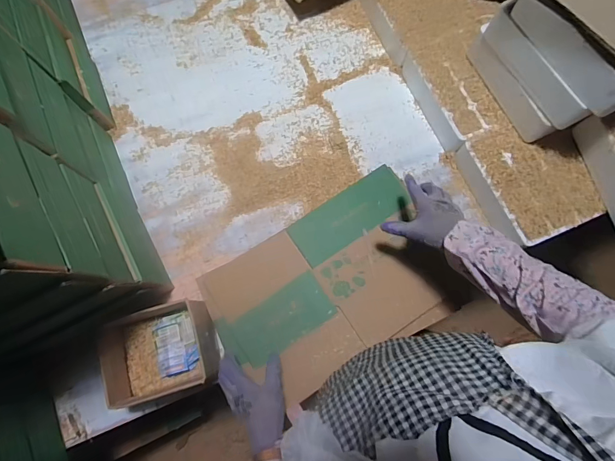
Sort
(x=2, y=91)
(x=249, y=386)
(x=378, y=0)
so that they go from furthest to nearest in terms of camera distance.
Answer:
(x=378, y=0) → (x=249, y=386) → (x=2, y=91)

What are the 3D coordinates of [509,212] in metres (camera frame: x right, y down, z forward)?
(0.386, -0.034, 0.706)

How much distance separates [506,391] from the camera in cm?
27.6

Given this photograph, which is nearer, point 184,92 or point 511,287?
point 511,287

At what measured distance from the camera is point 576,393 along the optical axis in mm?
271

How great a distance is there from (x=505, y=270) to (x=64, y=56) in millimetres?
882

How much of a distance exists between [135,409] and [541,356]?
0.684 m

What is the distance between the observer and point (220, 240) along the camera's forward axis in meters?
0.769

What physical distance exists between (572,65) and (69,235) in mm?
774

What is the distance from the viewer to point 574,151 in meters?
0.740

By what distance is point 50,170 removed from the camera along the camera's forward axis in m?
0.469

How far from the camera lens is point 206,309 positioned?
702 mm

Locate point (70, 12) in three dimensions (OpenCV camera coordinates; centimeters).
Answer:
(-56.4, -51.8, 86.2)

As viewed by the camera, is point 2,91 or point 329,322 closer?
point 2,91

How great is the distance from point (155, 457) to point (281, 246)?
3.623 feet

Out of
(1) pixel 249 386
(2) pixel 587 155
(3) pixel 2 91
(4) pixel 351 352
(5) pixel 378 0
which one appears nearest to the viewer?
(3) pixel 2 91

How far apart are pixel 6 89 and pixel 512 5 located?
2.565 feet

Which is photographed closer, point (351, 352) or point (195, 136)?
point (351, 352)

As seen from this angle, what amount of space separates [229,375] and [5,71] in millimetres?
530

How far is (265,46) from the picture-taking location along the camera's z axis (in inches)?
34.56

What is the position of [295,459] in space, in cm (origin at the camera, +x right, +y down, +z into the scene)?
(-1.2, 22.1, 35.2)

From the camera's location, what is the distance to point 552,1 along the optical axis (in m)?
0.545

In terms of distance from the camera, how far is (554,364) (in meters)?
0.299
